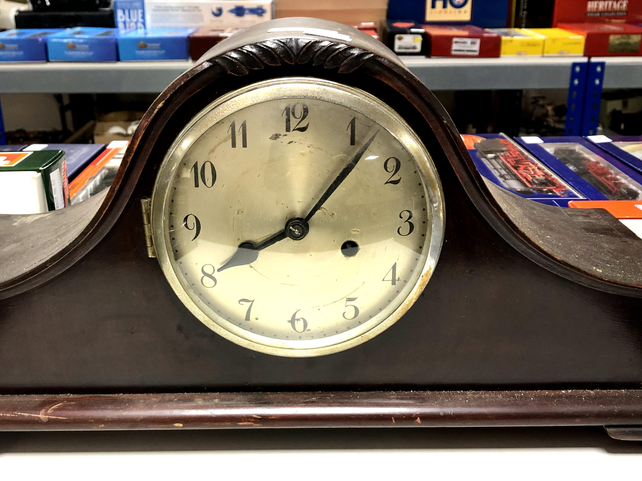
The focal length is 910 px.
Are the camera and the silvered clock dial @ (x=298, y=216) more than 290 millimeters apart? Yes.
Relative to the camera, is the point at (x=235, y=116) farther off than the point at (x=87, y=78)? No.
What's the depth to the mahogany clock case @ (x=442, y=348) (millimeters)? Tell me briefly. Roughly 529 millimeters.
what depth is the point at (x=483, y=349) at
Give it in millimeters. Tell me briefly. 528 millimeters or so.
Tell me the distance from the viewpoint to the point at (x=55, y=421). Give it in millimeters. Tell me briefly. Roughly 518 millimeters from the viewpoint.
